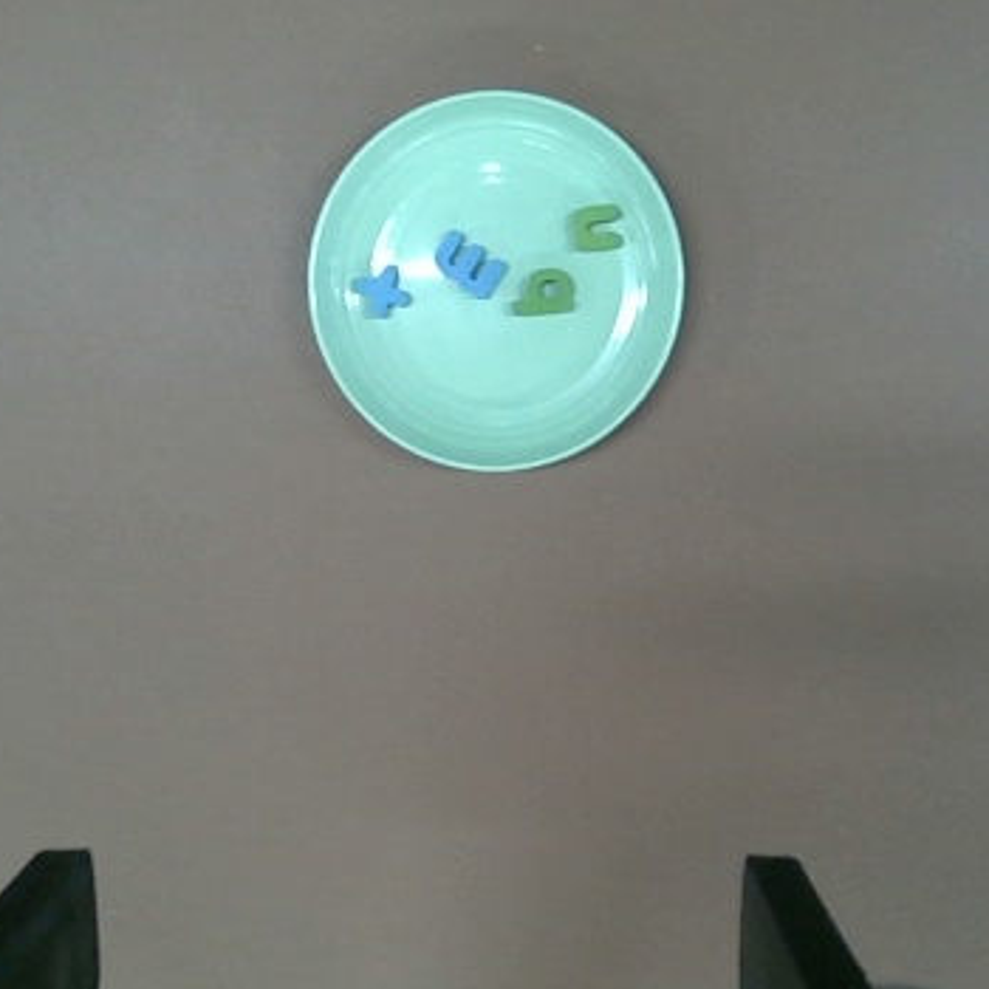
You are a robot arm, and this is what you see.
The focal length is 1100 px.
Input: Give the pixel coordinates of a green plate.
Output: (x=493, y=394)
